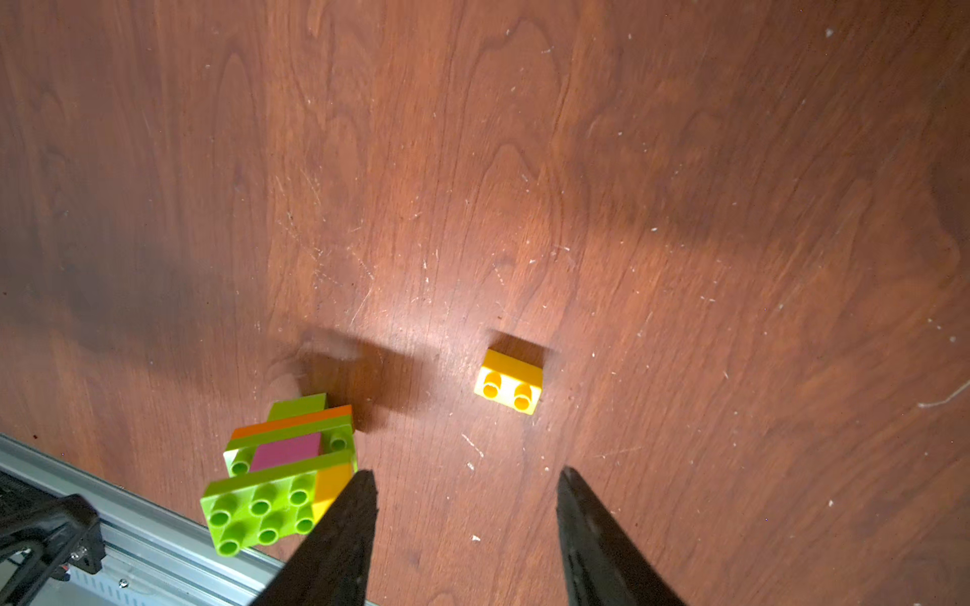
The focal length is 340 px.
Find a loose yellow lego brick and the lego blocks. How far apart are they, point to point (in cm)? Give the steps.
Loose yellow lego brick: at (508, 388), depth: about 17.0 cm
Lego blocks: at (278, 471), depth: about 16.5 cm
Difference across the image: about 11.8 cm
Depth difference = 17.0 - 16.5 = 0.5 cm
Distance = sqrt(difference across the image^2 + depth difference^2) = sqrt(11.8^2 + 0.5^2) = 11.8 cm
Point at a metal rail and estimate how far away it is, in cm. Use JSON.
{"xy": [157, 550], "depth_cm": 33.2}
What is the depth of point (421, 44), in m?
0.153
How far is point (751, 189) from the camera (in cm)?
14.2
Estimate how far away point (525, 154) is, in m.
0.157
